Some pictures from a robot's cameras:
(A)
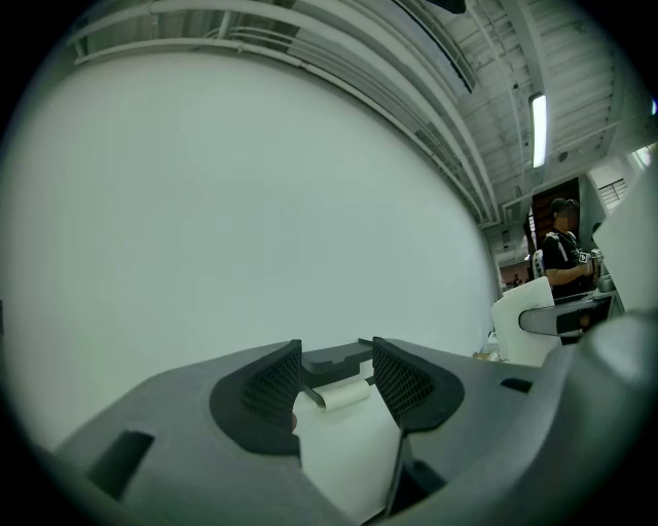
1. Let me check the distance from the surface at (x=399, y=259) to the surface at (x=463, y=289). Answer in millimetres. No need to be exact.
869 mm or so.
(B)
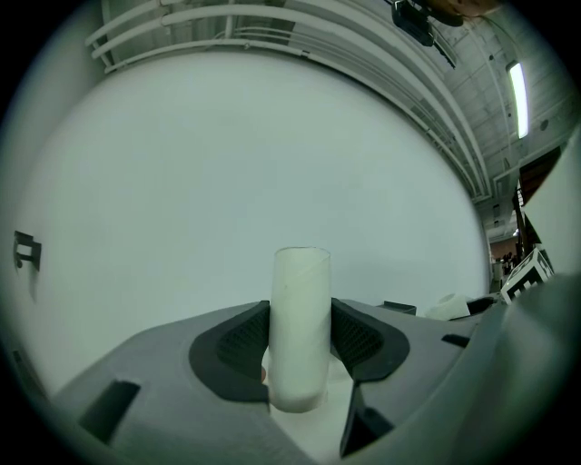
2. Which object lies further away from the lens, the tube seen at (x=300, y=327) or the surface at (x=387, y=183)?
The surface at (x=387, y=183) is deeper.
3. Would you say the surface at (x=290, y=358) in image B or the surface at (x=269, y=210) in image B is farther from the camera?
The surface at (x=269, y=210) in image B, I'd say.
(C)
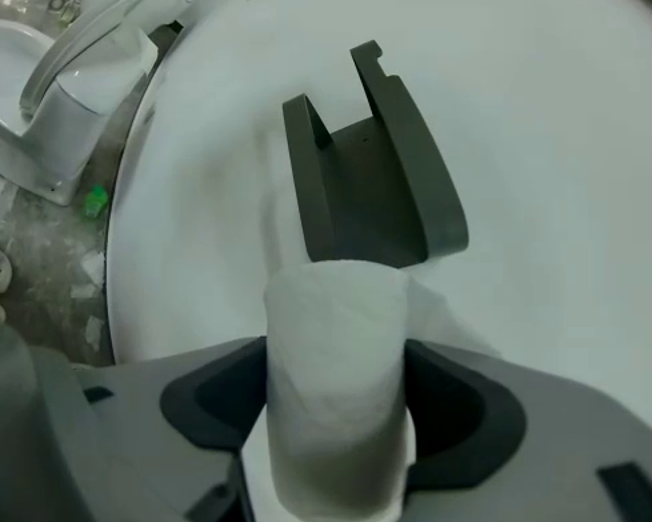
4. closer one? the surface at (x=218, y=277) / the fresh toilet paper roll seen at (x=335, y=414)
The fresh toilet paper roll seen at (x=335, y=414), it seems.
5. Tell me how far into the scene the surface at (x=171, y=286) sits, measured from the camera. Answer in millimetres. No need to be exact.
310 mm.
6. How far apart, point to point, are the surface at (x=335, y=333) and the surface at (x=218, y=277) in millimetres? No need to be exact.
Around 259 mm.
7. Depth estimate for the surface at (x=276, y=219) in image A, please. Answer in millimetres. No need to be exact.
Looks like 351 mm.
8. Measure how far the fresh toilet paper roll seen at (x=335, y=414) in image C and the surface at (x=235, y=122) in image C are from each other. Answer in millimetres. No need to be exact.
Roughly 382 mm in a straight line.
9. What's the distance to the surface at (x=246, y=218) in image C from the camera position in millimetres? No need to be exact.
262 mm, roughly.
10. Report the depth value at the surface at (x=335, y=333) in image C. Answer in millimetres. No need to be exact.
Maybe 76 mm.
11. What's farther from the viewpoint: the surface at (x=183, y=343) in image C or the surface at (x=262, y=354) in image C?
The surface at (x=183, y=343) in image C is farther.
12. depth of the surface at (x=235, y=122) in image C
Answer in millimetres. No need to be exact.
I'd estimate 270 mm.
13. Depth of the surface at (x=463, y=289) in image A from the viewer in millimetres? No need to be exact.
Depth: 960 mm.
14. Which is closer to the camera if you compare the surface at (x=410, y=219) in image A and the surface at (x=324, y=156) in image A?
the surface at (x=324, y=156) in image A
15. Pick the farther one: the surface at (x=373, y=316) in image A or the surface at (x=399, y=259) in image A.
It would be the surface at (x=399, y=259) in image A.
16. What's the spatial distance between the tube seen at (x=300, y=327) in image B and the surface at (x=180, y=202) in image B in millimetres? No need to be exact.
304 mm
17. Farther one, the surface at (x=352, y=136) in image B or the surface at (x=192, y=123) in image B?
I'd go with the surface at (x=352, y=136) in image B.
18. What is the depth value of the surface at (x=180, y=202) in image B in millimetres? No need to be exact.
It's roughly 231 mm from the lens.
